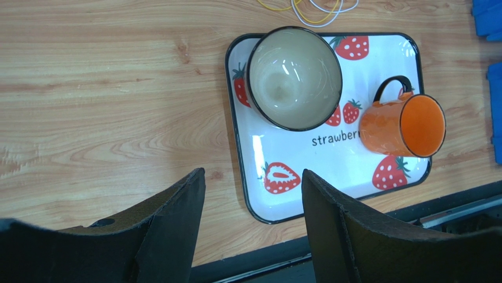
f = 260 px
Query: Judged from the camera's view, is the sentence 'the orange mug is not on the gripper's left' true or false?
Result: true
Query: From the wrist camera's view, if the gripper slides left, is it moving away from or toward the orange mug?
Result: away from
